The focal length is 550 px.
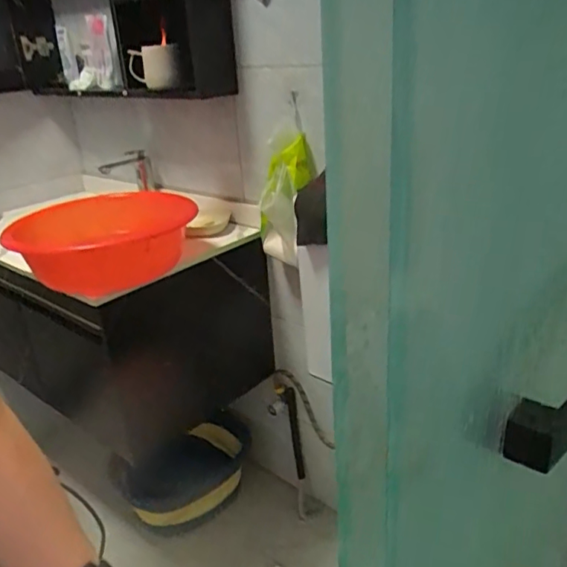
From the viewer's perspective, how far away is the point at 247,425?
1350mm

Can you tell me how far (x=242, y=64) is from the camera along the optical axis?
1.006 m

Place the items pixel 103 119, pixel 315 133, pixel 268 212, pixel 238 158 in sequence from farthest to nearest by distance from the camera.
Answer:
pixel 103 119 → pixel 238 158 → pixel 268 212 → pixel 315 133

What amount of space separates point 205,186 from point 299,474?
718 millimetres

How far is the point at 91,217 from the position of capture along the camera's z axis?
3.421ft

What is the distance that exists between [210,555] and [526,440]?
3.599 ft

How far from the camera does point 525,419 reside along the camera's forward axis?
1.057ft

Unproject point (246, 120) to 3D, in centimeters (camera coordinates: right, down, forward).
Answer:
(-7.2, -32.0, 107.1)

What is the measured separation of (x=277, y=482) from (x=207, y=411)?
248 mm

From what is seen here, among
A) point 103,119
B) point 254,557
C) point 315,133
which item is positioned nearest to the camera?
point 315,133

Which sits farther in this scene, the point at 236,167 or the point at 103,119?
the point at 103,119

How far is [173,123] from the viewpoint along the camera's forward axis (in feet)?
4.105

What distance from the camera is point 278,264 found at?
3.593ft

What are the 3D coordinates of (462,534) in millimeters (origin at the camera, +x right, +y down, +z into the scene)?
(191, 268, 585)

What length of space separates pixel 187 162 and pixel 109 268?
1.351 ft

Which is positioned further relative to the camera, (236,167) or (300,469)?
(300,469)

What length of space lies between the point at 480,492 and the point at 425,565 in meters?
0.122

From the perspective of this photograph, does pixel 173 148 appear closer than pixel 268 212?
No

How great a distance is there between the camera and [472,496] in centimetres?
56.1

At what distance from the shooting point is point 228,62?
3.348ft

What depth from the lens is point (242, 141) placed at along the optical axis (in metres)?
1.089

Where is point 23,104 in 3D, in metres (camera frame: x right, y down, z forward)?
(-0.627, -0.431, 1.320)

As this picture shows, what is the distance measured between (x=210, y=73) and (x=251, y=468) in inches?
36.97
